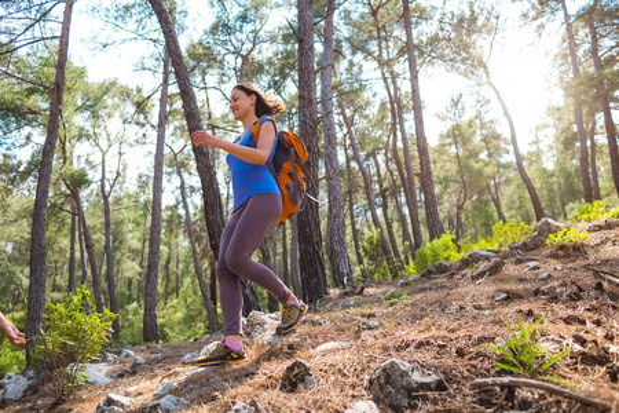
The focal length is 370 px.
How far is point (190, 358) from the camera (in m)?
3.395
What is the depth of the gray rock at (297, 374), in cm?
179.2
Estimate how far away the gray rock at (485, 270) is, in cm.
386.7
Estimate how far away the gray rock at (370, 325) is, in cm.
258.5
